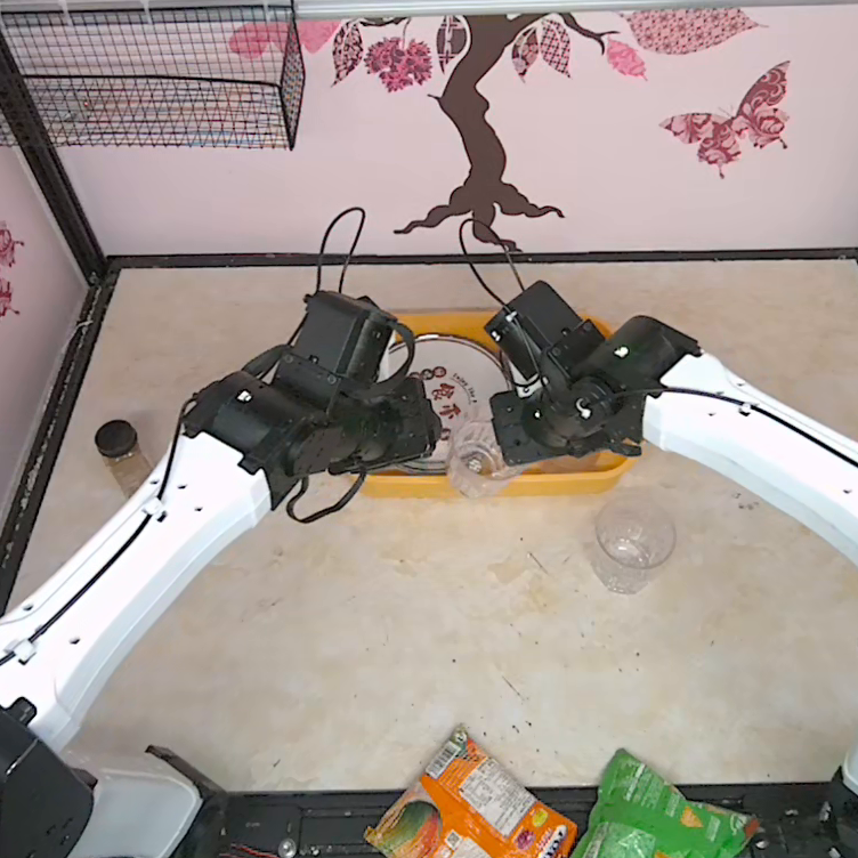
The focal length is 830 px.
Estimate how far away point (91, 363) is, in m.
1.129
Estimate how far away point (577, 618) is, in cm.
90.1
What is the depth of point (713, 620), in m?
0.895
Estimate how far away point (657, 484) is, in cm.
100.0
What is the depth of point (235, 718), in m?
0.846
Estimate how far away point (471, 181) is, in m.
1.192
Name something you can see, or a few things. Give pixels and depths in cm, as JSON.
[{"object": "clear cup near bowls", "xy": [631, 542], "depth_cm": 94.4}, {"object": "orange snack bag", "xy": [485, 848], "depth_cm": 73.0}, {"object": "black wire basket", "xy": [210, 58], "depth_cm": 96.3}, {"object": "green snack bag", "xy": [646, 840], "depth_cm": 71.3}]
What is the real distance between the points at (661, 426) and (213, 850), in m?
0.514
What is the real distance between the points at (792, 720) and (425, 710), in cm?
37.0
